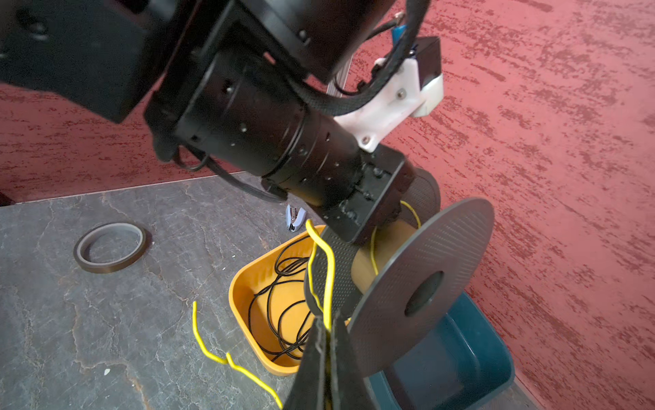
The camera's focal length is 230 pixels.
Input: Identify whichever of the point at (x=468, y=62) and the point at (x=110, y=16) lies farther from the camera.
Output: the point at (x=468, y=62)
Input: What's the additional depth of the point at (x=456, y=107) compared with the point at (x=75, y=57)? Round it.
Output: roughly 15 in
Input: How long would a straight line from the point at (x=75, y=57) to the point at (x=456, y=107) be? Round it.
Output: roughly 20 in
